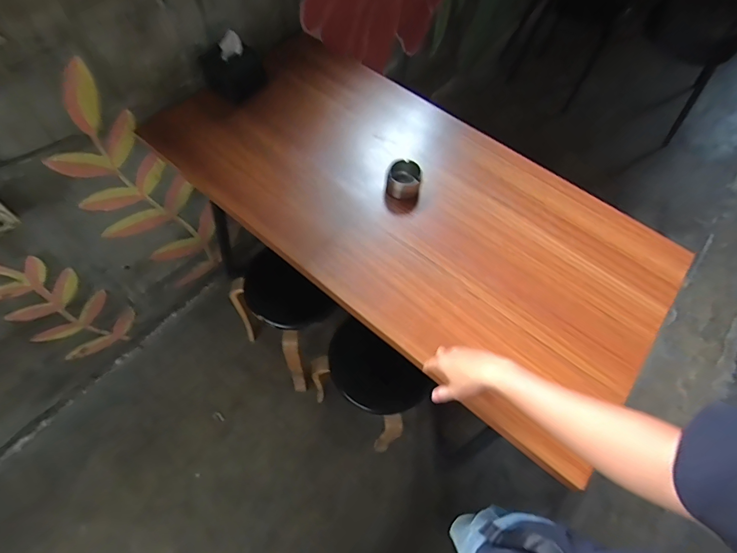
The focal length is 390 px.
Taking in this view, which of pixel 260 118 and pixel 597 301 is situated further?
pixel 260 118

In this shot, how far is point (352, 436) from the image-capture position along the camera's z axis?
4.452 ft

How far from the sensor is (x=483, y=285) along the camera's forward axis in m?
0.805

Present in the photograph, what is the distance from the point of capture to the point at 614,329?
77.7 cm

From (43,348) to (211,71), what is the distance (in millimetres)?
948

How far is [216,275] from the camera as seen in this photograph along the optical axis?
5.424 ft

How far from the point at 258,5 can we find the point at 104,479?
148.9 centimetres

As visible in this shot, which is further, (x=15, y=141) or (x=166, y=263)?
(x=166, y=263)

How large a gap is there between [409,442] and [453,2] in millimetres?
1983

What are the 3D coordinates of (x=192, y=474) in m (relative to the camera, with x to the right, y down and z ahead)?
(-0.579, 0.652, 1.275)

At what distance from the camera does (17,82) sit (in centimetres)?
74.3

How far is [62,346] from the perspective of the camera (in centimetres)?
120.0

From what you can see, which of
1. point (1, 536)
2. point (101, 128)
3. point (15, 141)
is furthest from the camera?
point (1, 536)

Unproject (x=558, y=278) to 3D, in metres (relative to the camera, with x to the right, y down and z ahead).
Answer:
(0.403, 0.005, 0.823)

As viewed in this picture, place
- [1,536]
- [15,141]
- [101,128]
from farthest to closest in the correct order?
[1,536], [101,128], [15,141]

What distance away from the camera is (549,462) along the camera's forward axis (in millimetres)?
649

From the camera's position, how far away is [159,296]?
1417 millimetres

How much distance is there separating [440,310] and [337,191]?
1.205 feet

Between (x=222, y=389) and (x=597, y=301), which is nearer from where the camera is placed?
(x=597, y=301)

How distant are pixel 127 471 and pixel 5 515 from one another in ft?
1.126

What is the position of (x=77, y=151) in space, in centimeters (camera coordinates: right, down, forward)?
(-68.0, -29.1, 90.5)

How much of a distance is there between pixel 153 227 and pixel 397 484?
1.141 m

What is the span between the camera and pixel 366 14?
1393 mm
